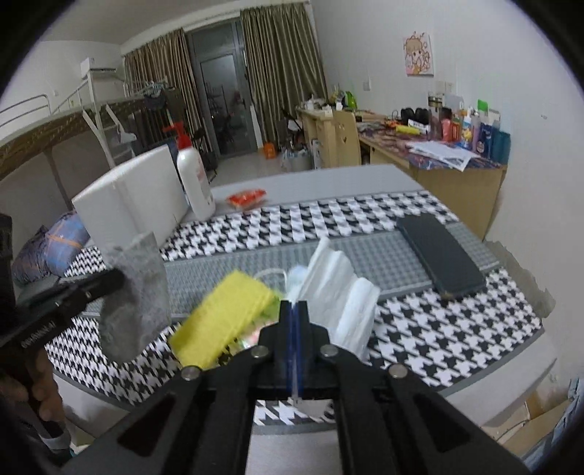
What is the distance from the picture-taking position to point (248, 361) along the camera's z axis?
0.244ft

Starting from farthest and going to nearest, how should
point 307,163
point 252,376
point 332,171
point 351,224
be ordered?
point 307,163 > point 332,171 > point 351,224 > point 252,376

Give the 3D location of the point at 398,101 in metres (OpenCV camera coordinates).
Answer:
(0.800, -1.106, 1.273)

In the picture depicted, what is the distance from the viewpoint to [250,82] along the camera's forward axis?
9.297 feet

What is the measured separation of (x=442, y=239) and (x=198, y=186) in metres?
0.414

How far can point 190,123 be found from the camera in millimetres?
3058

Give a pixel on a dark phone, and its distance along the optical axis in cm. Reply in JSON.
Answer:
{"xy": [440, 254], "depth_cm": 24.7}

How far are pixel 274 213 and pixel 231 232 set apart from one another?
0.085m

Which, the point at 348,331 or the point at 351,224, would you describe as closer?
the point at 348,331

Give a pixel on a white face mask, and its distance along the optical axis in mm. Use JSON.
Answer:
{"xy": [336, 289], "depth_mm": 162}

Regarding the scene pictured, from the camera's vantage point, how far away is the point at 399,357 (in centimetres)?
17.3

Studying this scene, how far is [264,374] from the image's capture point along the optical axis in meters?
0.072

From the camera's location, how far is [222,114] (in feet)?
10.641

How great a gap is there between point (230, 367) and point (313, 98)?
3.528m

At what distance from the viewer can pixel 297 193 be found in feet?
1.485

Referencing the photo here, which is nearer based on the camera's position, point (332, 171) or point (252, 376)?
point (252, 376)

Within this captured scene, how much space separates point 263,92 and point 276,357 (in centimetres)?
384.2

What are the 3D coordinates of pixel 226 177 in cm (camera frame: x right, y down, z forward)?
(-89.8, -99.0, 287.9)

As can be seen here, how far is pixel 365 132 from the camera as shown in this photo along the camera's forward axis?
91.0 cm
